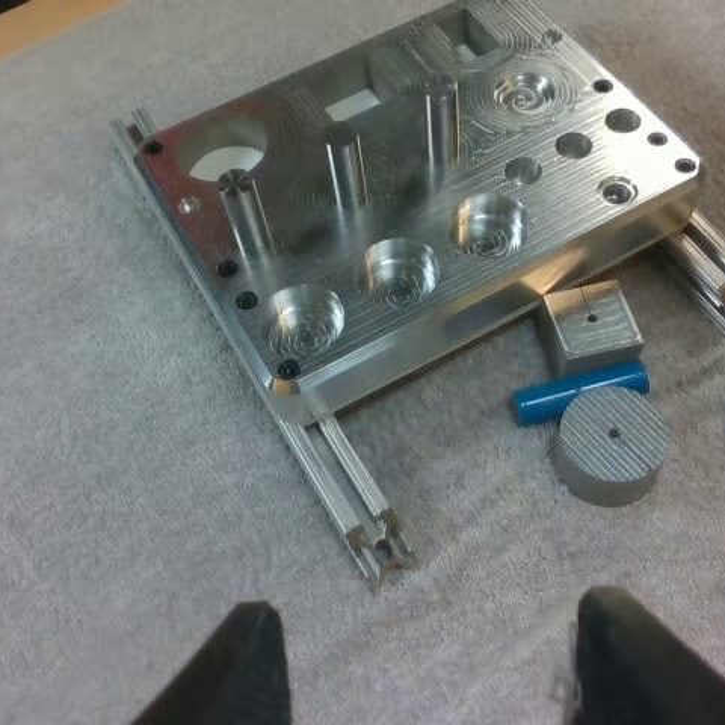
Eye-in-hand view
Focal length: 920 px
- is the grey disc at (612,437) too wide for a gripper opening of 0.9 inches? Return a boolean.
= True
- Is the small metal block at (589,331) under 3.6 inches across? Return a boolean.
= True
